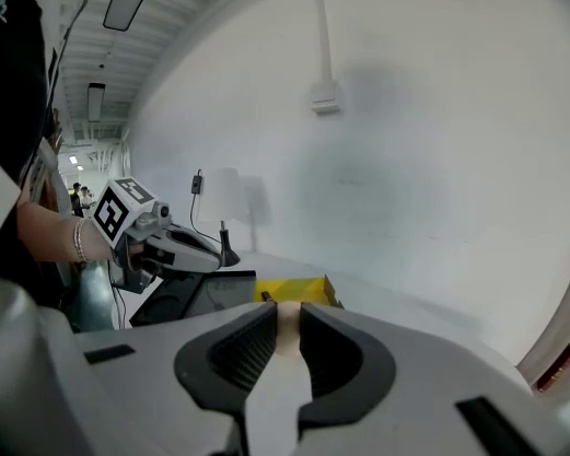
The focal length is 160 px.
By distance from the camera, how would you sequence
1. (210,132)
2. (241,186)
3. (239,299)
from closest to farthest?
1. (239,299)
2. (241,186)
3. (210,132)

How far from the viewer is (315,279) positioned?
0.466 metres

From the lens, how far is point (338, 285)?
1.611ft

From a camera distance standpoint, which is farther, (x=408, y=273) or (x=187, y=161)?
(x=187, y=161)

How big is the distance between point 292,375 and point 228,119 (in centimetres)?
94.0

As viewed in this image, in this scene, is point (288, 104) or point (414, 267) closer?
point (414, 267)

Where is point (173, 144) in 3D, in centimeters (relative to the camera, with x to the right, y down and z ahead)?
(-84.4, -61.6, 102.4)

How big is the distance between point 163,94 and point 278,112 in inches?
55.09

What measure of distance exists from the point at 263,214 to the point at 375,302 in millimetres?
525

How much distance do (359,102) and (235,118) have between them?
534 mm

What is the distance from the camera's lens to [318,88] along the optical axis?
0.399 metres

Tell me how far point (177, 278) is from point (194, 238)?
0.248 feet

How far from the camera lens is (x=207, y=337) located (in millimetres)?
59

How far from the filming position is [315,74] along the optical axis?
0.426 m

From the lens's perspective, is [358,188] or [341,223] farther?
[341,223]

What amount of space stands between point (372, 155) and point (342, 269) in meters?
0.388

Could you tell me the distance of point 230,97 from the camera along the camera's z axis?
64.0 cm

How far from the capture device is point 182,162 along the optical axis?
3.249 feet

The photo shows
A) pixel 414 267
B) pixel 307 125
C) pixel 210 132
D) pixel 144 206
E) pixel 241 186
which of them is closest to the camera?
pixel 144 206

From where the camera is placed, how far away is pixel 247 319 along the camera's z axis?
86mm

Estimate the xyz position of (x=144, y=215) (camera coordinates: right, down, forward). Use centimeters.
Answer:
(-19.5, -1.5, 19.1)

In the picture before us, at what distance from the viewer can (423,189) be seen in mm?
363

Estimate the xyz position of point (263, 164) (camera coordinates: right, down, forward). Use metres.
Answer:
(-0.089, -0.255, 0.633)
